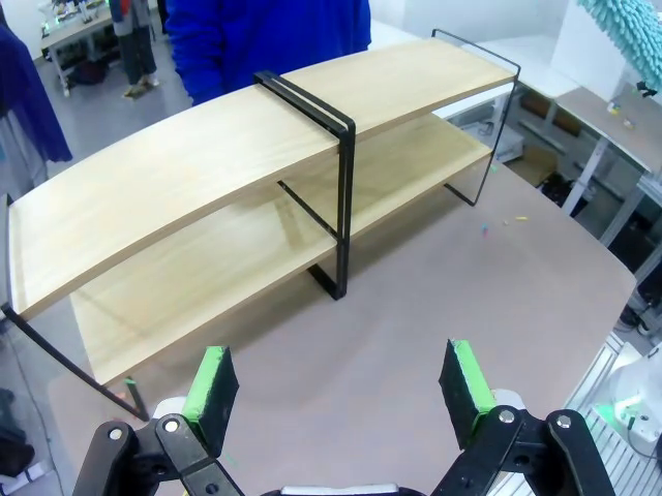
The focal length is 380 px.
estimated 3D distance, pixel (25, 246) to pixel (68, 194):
8 centimetres.
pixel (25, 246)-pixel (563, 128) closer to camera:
Pixel (25, 246).
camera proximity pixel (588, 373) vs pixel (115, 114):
Pixel (588, 373).
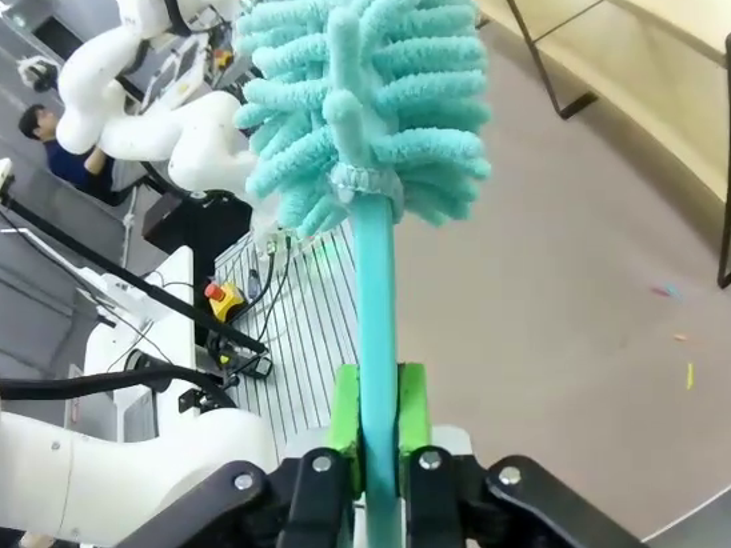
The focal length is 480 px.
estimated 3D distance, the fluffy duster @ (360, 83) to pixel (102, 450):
43 centimetres.
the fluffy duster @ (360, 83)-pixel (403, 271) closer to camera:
The fluffy duster @ (360, 83).
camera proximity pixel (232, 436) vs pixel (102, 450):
Pixel (102, 450).
